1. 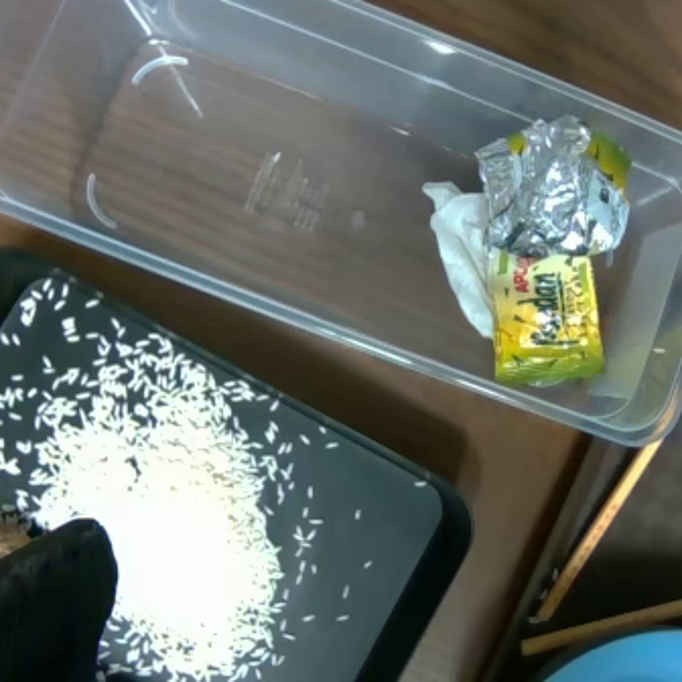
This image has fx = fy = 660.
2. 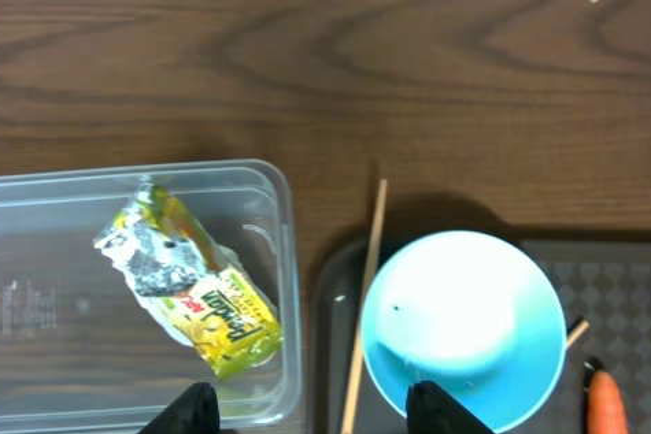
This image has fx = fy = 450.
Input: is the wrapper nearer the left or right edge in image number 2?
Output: Left
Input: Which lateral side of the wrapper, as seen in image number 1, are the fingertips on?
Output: Left
